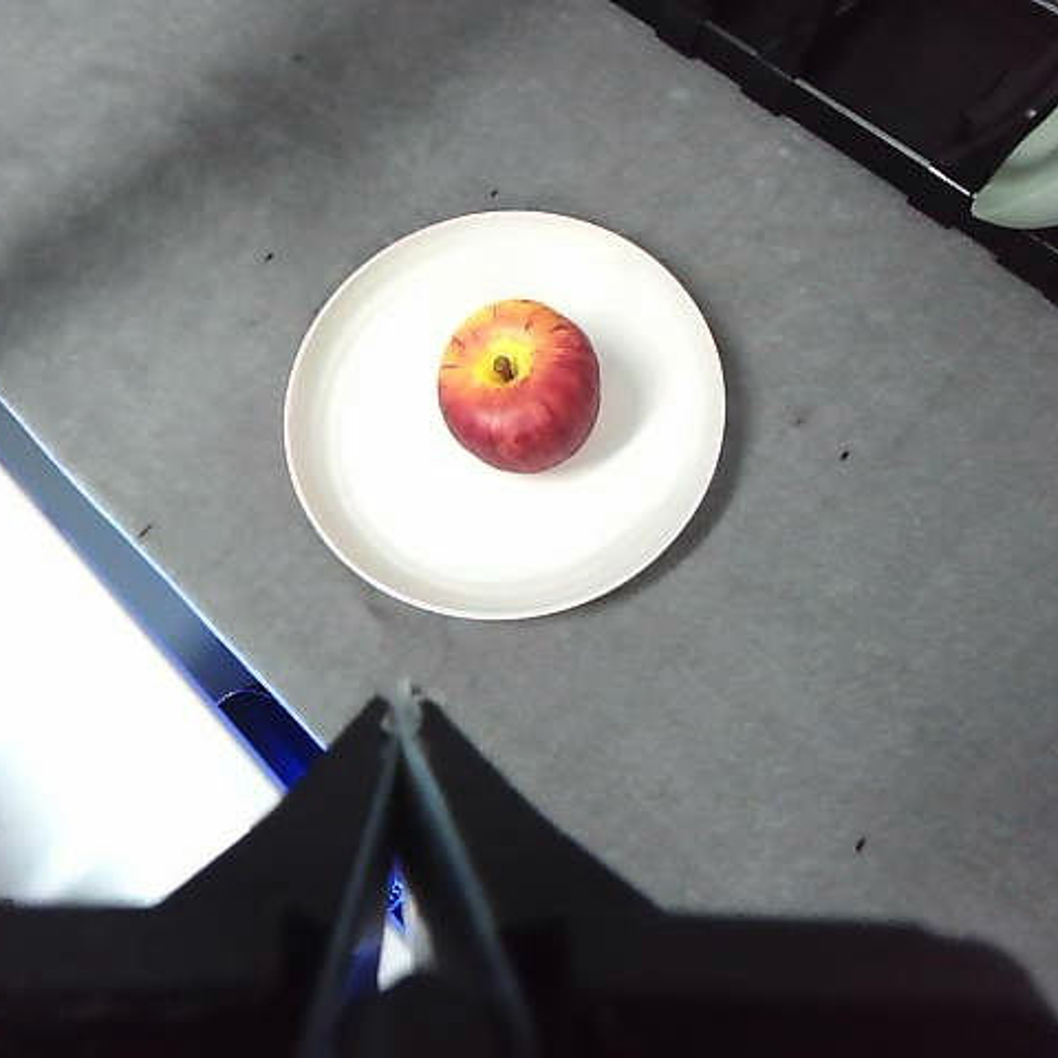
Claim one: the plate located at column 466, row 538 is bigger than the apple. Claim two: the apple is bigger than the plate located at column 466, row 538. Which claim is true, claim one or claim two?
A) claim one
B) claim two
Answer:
A
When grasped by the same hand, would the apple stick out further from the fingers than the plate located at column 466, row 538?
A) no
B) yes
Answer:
A
